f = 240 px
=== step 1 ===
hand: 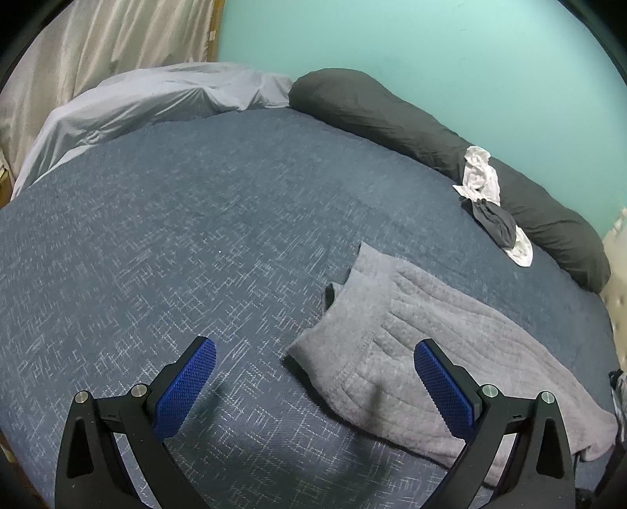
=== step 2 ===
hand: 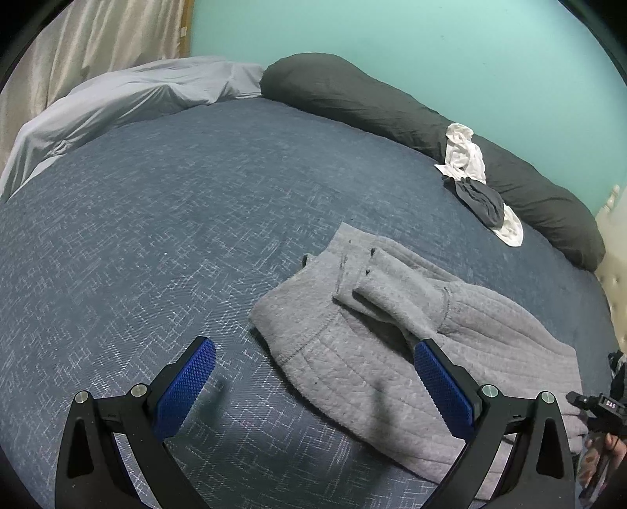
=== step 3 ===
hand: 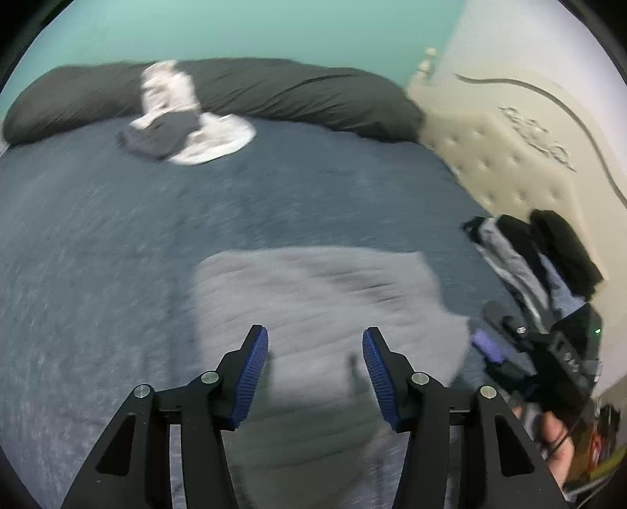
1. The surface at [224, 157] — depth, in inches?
18.6
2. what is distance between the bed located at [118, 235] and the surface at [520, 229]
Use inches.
31.6
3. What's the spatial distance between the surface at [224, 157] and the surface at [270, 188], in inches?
6.1
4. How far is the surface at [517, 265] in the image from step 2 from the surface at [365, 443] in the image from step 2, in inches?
21.4
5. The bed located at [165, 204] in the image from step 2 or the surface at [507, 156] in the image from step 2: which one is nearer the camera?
bed located at [165, 204] in the image from step 2
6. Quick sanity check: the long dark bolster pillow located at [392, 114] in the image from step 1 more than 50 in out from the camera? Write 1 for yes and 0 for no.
0
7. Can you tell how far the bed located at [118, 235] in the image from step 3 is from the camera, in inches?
9.9
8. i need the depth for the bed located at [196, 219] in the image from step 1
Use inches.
10.4
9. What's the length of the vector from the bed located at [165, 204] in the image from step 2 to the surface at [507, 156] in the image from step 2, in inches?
46.1
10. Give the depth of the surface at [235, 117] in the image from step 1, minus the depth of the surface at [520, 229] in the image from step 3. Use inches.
7.7
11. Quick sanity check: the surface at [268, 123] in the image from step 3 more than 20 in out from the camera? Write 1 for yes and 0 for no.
1
